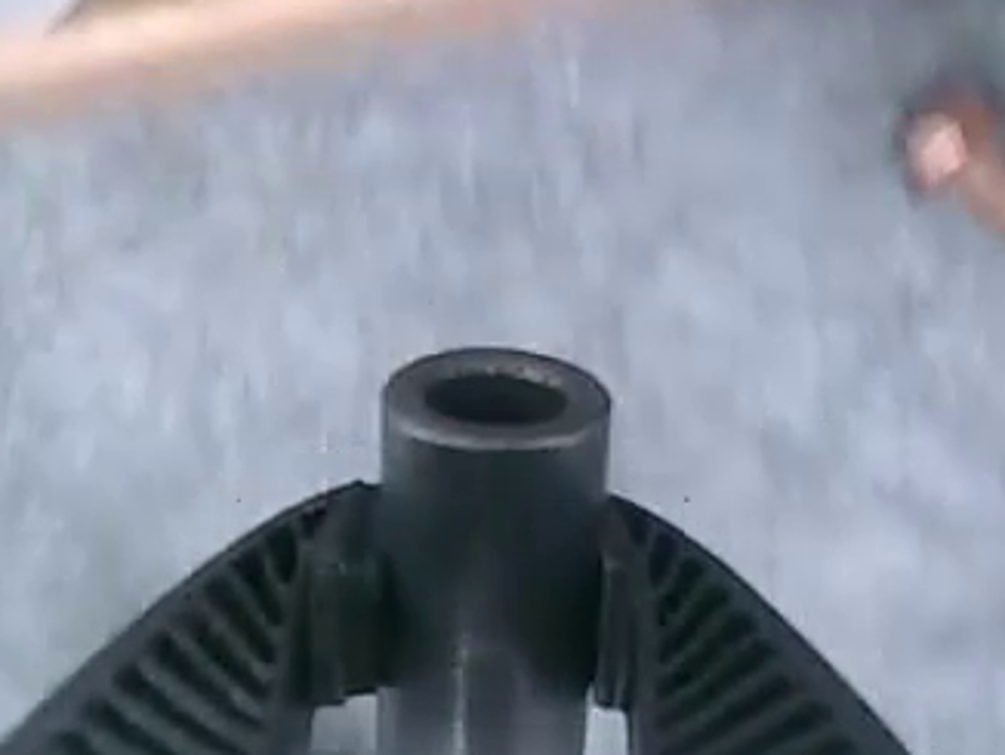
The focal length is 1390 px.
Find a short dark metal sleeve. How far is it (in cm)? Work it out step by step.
Location: (497, 436)
Endpoints: (389, 576), (595, 589)
Apparent size = √((595 − 389)² + (589 − 576)²) = 206 px
Real size ≈ 1.8 cm
Distance from the camera = focal length × real size ÷ apparent size = 1390 × 1.8 ÷ 206 = 12.1 cm
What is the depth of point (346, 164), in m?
0.233
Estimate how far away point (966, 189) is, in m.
0.212
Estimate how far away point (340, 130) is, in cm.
23.2
